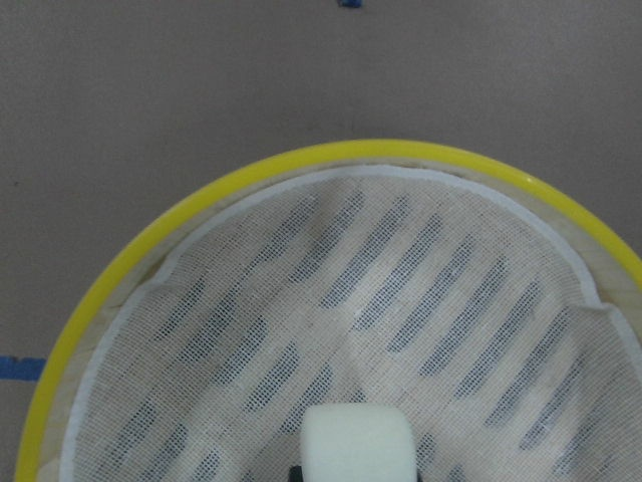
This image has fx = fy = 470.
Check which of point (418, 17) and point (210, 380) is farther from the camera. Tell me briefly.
Between point (418, 17) and point (210, 380), the more distant from the lens is point (418, 17).
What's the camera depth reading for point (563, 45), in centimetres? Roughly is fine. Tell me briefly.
The depth of point (563, 45) is 22cm.
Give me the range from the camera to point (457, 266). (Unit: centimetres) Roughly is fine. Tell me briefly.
Measured from the camera, point (457, 266) is 18cm away.
